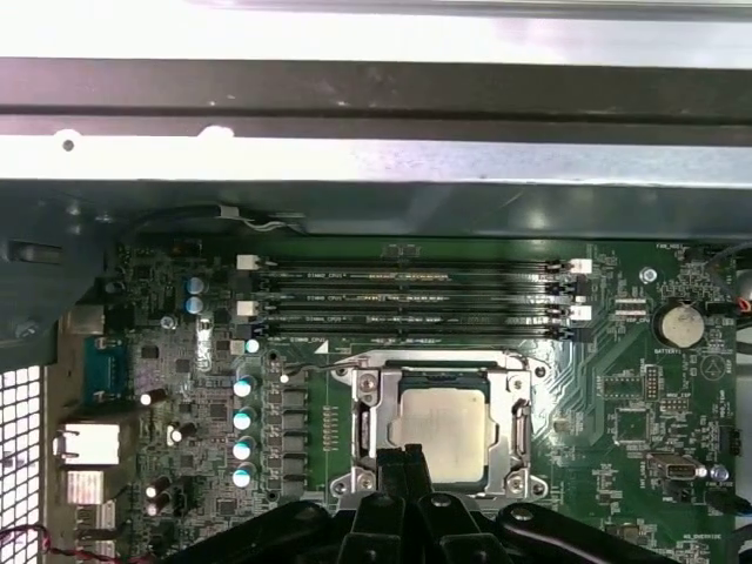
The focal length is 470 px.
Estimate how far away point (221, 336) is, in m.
0.22
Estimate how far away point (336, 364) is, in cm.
21.7
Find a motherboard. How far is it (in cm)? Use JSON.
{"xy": [557, 373], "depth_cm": 22.1}
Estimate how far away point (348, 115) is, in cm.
7.1
